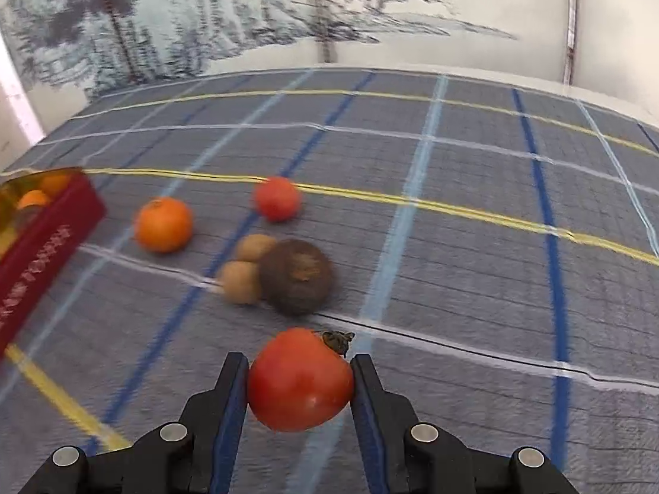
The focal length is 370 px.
Input: From the camera's view, compared with the tray located at (x=17, y=270), is the red tomato located at (x=300, y=388) right or left?
Output: right
Input: Is the tray located at (x=17, y=270) supposed to come closer to the camera or go farther from the camera to get to the red tomato located at (x=300, y=388)?
Output: closer
Input: To reach the dark brown fruit located at (x=296, y=276), which vertical direction in the picture must the red tomato located at (x=300, y=388) travel?
Output: up
Input: Taking the dark brown fruit located at (x=296, y=276) as the reference point, is the tray located at (x=17, y=270) to the right or to the left in the picture?
Output: left
Input: Which direction in the image, down or up, should the tray located at (x=17, y=270) be moved toward the red tomato located at (x=300, y=388)?
Output: down
Input: Which way, closer to the camera or farther from it, must the dark brown fruit located at (x=296, y=276) be carried to arrive at the red tomato located at (x=300, y=388)?
Output: closer
